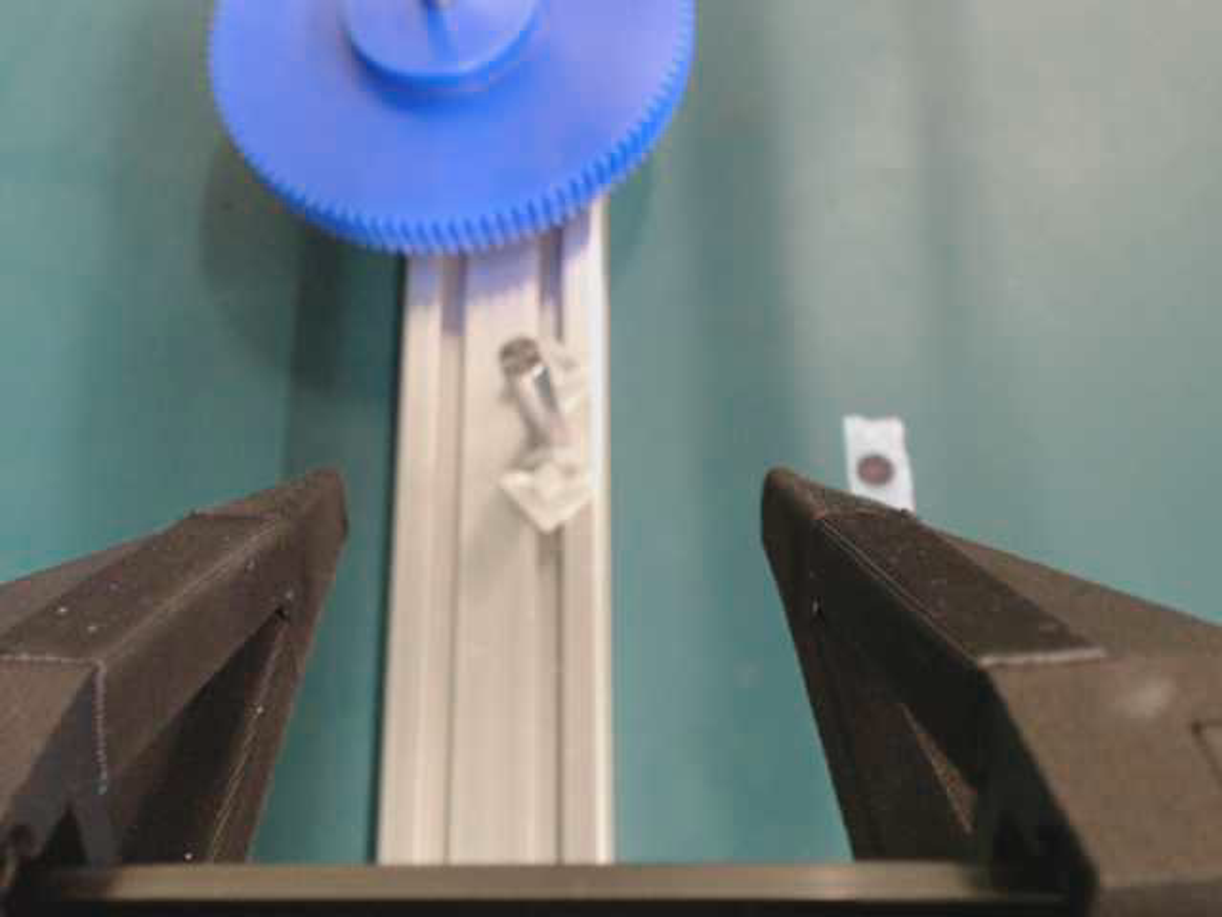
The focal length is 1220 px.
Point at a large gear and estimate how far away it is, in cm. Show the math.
Position in the image: (417, 125)
Opposite edges: (228, 127), (663, 127)
Apparent size = 663 - 228 = 435 px
Real size ≈ 13.6 cm
Depth = focal length · real size / apparent size = 1220 · 13.6 / 435 = 38.1 cm
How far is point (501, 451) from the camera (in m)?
0.356
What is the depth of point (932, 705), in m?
0.106
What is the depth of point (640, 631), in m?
0.361
